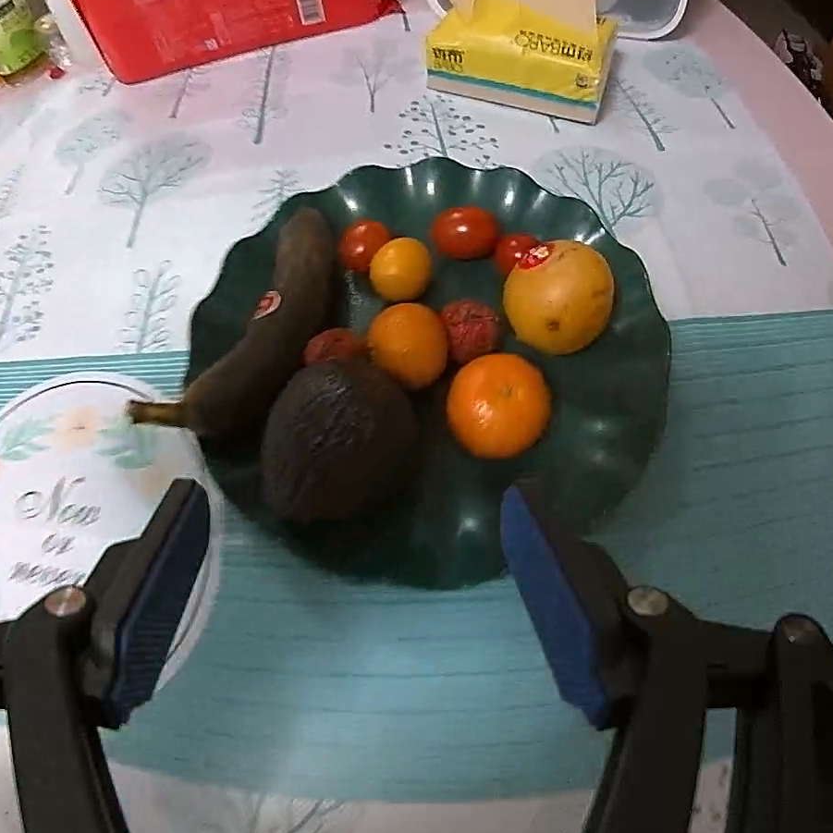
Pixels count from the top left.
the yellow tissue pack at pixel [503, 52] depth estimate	0.350 m
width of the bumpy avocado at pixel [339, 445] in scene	0.062 m
